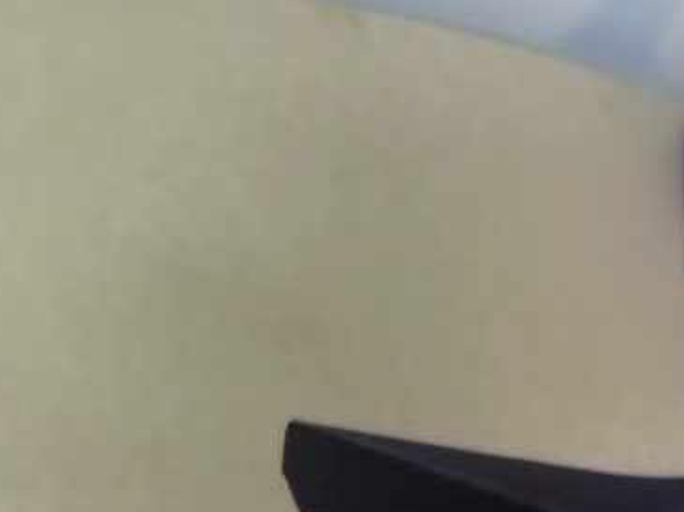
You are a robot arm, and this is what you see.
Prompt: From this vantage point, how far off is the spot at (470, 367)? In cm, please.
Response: About 37.4cm.

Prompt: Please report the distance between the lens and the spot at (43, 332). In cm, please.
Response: About 27.0cm.

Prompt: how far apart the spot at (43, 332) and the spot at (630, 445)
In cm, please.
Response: About 39.6cm.

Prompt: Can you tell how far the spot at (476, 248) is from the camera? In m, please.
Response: About 0.416m.

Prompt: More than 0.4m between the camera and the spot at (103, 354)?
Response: No.

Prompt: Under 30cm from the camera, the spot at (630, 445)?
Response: No.

